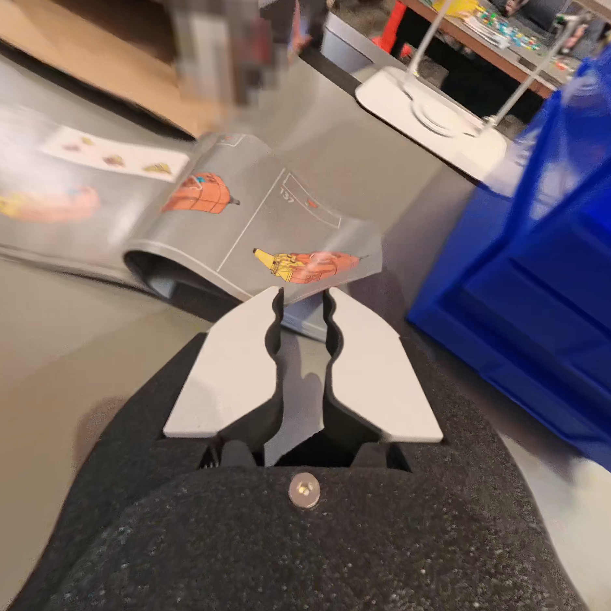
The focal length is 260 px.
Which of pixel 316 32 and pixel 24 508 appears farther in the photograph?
pixel 316 32

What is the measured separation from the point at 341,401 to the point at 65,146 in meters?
0.280

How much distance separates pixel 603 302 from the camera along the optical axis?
0.375 feet

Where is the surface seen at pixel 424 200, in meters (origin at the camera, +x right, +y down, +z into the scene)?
(0.139, -0.120, 0.304)

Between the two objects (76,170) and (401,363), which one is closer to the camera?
(401,363)

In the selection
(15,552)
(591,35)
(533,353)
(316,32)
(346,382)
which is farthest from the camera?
(591,35)

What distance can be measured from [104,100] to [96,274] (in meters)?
0.189

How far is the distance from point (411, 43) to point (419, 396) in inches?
75.15

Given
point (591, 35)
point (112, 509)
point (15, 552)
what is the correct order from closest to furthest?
1. point (112, 509)
2. point (15, 552)
3. point (591, 35)

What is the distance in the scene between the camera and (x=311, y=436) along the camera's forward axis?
0.538ft

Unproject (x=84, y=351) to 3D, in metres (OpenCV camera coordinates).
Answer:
(-0.127, 0.027, 0.151)

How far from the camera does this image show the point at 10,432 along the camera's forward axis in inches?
5.02

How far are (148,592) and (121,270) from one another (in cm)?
17.5

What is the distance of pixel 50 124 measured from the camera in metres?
0.212

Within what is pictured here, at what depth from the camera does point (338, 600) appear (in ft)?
0.123

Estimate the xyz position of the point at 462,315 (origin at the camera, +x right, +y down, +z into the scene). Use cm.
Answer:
(10.2, 0.7, 16.9)

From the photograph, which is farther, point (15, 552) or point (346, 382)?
point (15, 552)

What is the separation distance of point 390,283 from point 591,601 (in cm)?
24.6

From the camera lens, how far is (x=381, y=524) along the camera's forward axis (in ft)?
0.149

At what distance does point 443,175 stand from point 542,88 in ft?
4.242

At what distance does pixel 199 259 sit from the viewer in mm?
135

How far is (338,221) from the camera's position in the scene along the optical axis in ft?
0.730

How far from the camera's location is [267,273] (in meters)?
0.160
